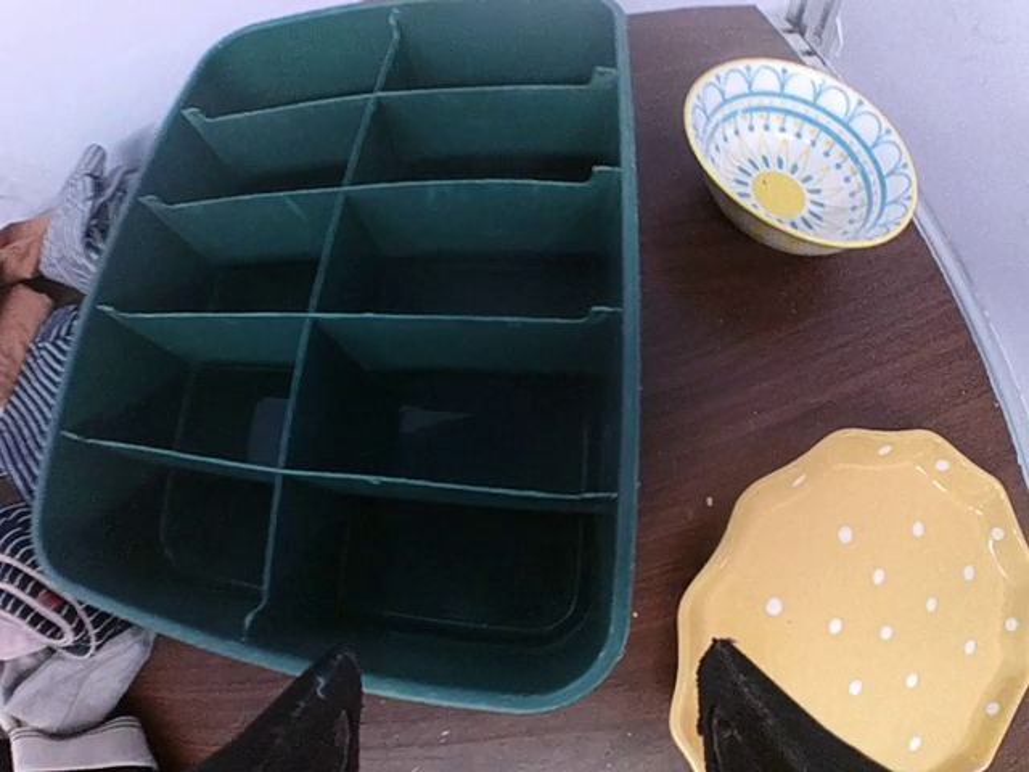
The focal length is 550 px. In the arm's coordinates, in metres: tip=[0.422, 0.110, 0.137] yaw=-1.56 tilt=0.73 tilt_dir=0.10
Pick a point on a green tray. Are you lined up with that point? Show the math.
Green tray: pixel (626, 370)
Where the gripper would land if it went straight down: (554, 609)
Offset right in the picture ~ 0.026 m
Offset up in the picture ~ 0.075 m
Picture right, in the arm's axes = (cos(yaw), sin(yaw)) = (cos(-1.56), sin(-1.56)) = (0.011, -1.000)
Picture up, in the arm's axes = (-sin(yaw), cos(yaw)) = (1.000, 0.011)
Move = offset right * picture right + offset up * picture up = 0.026 * (0.011, -1.000) + 0.075 * (1.000, 0.011) = (0.075, -0.025) m
Target = tip + move = (0.422, 0.110) + (0.075, -0.025) = (0.497, 0.085) m
Length of the move = sqrt(0.075**2 + (-0.025)**2) = 0.079 m
Lined up (within 0.02 m)? 0.079 >= 0.02, so no
